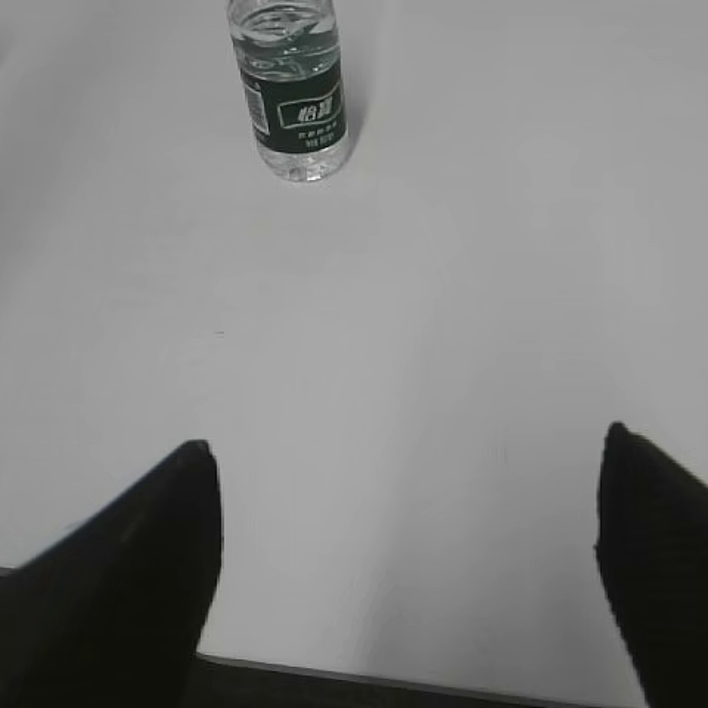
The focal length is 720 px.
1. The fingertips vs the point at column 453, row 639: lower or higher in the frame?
Higher
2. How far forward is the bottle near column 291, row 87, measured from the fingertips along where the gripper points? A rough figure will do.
34 cm
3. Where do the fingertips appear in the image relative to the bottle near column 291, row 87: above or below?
Below
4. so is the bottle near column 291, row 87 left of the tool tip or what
Yes
